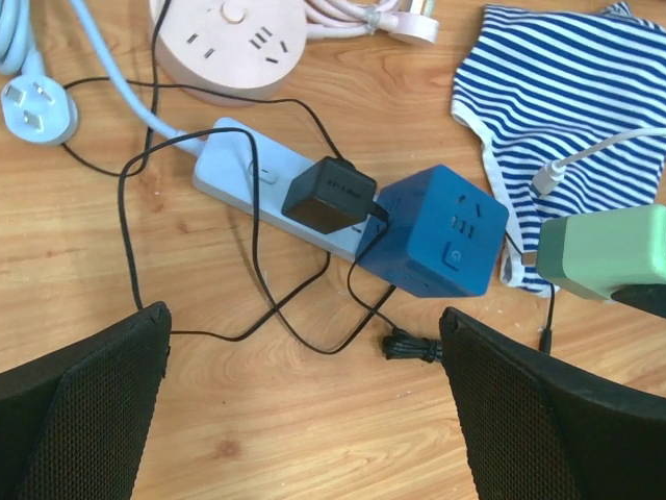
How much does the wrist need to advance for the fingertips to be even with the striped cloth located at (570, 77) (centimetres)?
It's 29.3 cm.
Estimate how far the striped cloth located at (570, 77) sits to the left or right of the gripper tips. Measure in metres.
Estimate: 0.229 m to the right.
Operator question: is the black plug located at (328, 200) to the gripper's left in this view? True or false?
False.
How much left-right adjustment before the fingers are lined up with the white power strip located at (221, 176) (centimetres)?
From here, 5.1 cm to the left.
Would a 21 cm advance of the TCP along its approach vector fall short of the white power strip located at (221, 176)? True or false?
False.
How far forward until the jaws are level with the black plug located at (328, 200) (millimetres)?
Close to 91 mm.
